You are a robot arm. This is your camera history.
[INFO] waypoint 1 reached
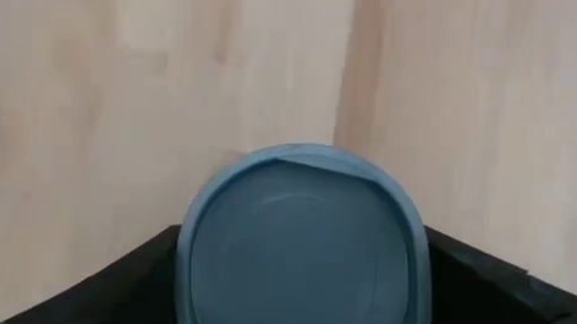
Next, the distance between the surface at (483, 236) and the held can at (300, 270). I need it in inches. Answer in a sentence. The direct distance between the surface at (483, 236) and the held can at (300, 270) works out to 3.5 inches.
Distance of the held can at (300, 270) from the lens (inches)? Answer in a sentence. From where the picture was taken, the held can at (300, 270) is about 3.8 inches away.
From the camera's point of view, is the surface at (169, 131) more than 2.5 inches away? Yes.
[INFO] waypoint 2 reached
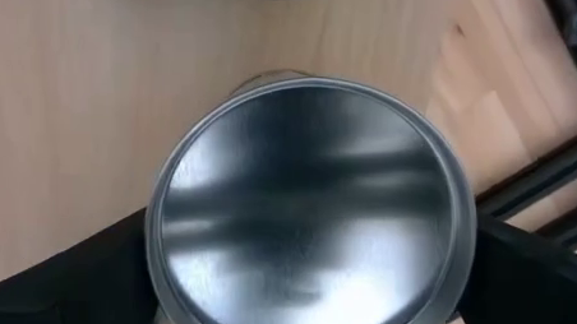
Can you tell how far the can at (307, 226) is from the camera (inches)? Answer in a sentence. The z-distance from the camera to the can at (307, 226) is 3.3 inches.
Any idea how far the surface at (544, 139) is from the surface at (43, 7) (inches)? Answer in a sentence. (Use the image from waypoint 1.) The distance of the surface at (544, 139) from the surface at (43, 7) is about 7.9 inches.
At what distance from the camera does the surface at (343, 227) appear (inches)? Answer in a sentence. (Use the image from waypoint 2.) From the lens, the surface at (343, 227) is about 3.3 inches away.
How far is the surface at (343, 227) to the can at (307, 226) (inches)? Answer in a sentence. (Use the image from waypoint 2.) A string stretched from the surface at (343, 227) to the can at (307, 226) would measure 0.3 inches.
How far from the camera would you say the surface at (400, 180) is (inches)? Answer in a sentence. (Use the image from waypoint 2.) The surface at (400, 180) sits 3.3 inches from the camera.
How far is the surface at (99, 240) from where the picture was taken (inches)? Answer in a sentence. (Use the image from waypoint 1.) The depth of the surface at (99, 240) is 5.6 inches.
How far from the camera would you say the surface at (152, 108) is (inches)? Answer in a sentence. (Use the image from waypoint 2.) The camera is separated from the surface at (152, 108) by 6.9 inches.
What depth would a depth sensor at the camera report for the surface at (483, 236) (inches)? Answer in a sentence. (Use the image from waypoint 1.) Measured from the camera, the surface at (483, 236) is 6.0 inches away.
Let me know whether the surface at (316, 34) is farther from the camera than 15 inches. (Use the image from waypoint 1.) No.
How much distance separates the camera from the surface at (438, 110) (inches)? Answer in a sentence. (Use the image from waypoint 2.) The estimated depth of the surface at (438, 110) from the camera is 13.0 inches.
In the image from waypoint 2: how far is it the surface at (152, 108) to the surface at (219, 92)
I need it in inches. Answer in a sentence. Between the surface at (152, 108) and the surface at (219, 92), the distance is 1.2 inches.
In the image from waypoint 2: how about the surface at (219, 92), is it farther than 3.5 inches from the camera Yes.
